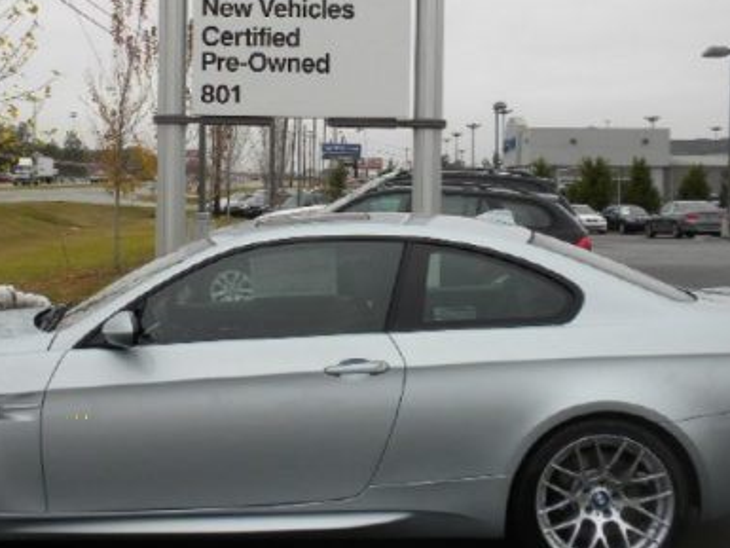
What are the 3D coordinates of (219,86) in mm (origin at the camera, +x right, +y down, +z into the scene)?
(-1146, -1474, 8169)

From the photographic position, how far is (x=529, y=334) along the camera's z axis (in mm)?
4420

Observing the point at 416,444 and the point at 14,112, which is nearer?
the point at 416,444

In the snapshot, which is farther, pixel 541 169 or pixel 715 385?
pixel 541 169

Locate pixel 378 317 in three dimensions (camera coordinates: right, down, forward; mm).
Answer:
(53, 181, 4444)

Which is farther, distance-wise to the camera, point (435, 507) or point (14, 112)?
point (14, 112)

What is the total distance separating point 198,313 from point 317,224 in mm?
667

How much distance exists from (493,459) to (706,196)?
60.5 metres

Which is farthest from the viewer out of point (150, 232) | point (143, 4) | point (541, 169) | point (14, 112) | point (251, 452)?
point (541, 169)

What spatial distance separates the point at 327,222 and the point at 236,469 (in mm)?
1190

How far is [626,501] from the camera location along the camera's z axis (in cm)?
441

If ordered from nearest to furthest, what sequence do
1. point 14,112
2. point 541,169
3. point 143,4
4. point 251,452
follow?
1. point 251,452
2. point 14,112
3. point 143,4
4. point 541,169

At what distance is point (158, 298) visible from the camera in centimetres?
446

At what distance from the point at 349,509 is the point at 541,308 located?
1156 millimetres

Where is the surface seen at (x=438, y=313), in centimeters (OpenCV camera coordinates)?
(31, 16, 446)

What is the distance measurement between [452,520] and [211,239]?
161 centimetres

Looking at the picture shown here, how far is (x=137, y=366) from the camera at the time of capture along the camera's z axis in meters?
4.25

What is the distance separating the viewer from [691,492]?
4449mm

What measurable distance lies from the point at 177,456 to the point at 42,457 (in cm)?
54

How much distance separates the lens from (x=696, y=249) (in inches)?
1177

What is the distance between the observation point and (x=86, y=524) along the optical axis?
425cm

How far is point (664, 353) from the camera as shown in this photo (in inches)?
174

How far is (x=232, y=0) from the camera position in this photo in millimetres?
8125
